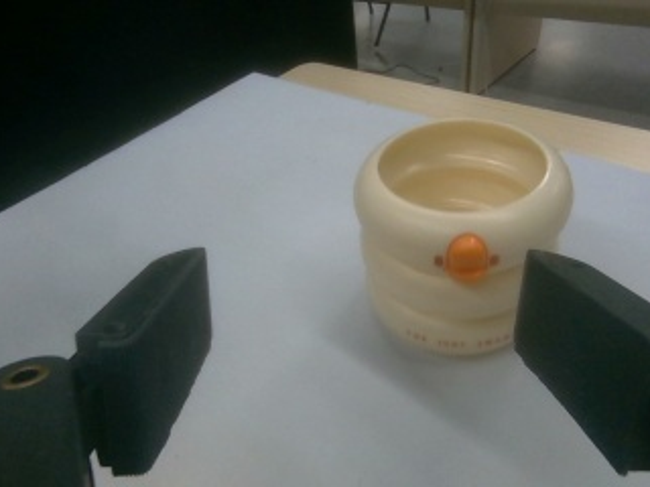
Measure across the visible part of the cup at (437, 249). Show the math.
True size ≈ 12.7 cm
Opposite edges: (398, 335), (497, 123)
Apparent size = √((497 − 398)² + (335 − 123)²) = 234 px
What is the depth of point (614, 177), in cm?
33.6
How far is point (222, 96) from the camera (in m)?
0.553
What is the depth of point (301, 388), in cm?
25.1
